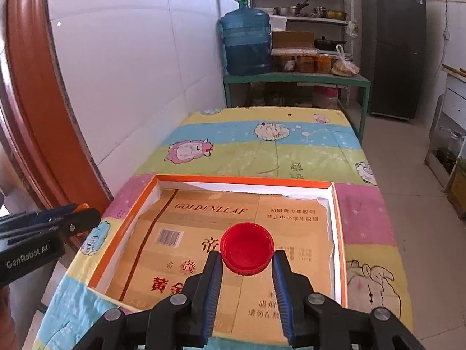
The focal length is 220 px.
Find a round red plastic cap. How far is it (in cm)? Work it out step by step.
Position in the image: (247, 246)
Endpoints: (238, 223), (256, 273)
Size in the image = sqrt((256 - 238)^2 + (273 - 223)^2) = 53 px
True size ≈ 3.1 cm
Distance from the camera = focal length * true size / size in the image = 220 * 3.1 / 53 = 12.9 cm
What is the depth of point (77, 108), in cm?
27.2
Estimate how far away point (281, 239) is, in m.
0.28
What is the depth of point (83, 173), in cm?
31.2
